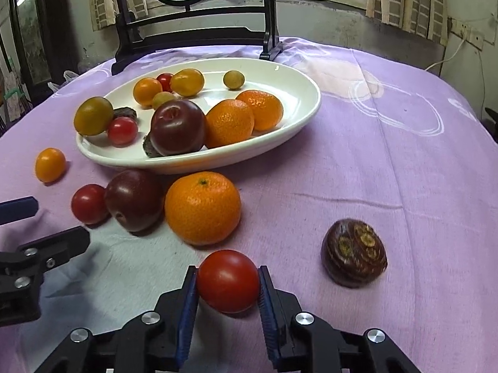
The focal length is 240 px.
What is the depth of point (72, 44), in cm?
103.6
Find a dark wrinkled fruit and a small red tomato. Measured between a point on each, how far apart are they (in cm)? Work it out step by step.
Dark wrinkled fruit: at (354, 253), depth ≈ 11.4 cm
Small red tomato: at (228, 281), depth ≈ 10.3 cm
Gap in the image plane ≈ 6.7 cm
Depth gap = 11.4 - 10.3 = 1.1 cm
Total distance = √(gap in the image plane² + depth gap²) = √(6.7² + 1.1²) = 6.8 cm
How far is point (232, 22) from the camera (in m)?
0.84
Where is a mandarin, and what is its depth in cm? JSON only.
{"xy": [202, 207], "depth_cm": 12.9}
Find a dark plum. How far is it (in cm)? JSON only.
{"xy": [178, 131], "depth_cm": 13.5}
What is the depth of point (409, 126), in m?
0.21
